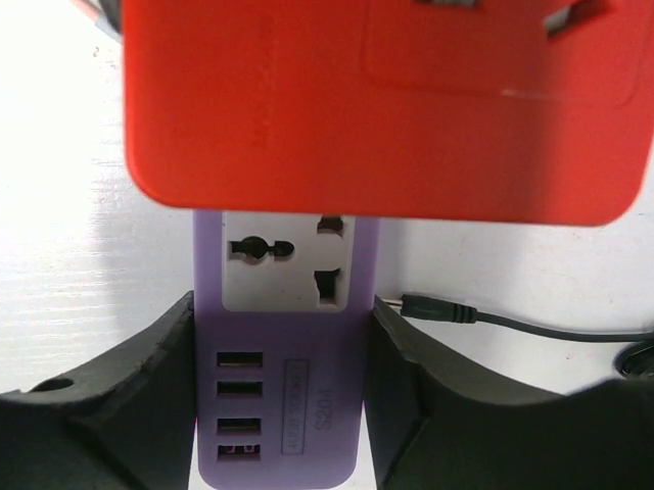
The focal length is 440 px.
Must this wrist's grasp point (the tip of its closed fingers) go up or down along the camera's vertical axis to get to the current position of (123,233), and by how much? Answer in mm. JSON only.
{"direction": "up", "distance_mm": 23}

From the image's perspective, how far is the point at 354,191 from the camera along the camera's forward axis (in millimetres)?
63

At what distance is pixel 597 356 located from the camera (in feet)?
0.612

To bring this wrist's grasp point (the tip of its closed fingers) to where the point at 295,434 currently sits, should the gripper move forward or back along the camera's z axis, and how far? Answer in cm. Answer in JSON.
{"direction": "back", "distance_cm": 2.2}

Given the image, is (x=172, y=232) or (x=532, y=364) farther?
(x=532, y=364)

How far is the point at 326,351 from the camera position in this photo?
0.121 m

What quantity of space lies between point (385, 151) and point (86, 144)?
102 millimetres

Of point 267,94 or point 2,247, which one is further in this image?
point 2,247

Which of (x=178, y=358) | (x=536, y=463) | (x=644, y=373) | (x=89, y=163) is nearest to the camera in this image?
(x=536, y=463)

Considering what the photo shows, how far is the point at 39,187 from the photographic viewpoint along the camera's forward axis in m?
0.125

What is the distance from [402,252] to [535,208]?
0.090 meters

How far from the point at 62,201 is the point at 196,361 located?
6.4cm

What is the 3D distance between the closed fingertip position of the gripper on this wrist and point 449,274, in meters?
0.060

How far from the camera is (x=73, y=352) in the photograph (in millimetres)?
143

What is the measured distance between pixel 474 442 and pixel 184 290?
4.29 inches

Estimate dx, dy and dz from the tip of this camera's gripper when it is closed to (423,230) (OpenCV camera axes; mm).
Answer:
(47, -24, 5)

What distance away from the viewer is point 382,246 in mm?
153

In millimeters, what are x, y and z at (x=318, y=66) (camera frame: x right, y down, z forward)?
(-1, -23, 57)

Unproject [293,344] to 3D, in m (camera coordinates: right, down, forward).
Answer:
(-0.009, 0.027, 0.119)

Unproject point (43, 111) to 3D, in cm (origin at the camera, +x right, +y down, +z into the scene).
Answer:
(-8.1, -3.8, 11.9)

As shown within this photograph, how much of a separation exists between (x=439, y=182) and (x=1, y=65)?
0.406 feet

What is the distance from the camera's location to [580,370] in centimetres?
18.7

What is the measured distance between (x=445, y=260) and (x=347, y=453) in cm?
7.2

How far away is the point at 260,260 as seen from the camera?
11.1 centimetres

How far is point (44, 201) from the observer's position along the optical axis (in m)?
0.127

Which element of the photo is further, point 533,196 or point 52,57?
point 52,57

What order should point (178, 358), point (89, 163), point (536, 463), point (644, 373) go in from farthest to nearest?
point (644, 373) → point (89, 163) → point (178, 358) → point (536, 463)
